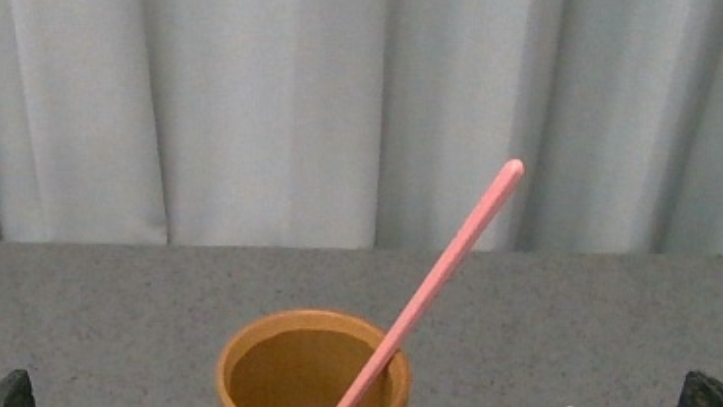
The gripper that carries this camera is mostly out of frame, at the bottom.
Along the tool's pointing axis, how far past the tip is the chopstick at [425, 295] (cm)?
~19 centimetres
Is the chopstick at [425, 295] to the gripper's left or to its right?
right
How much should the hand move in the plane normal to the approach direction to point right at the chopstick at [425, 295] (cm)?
right: 5 centimetres; down: 12 centimetres
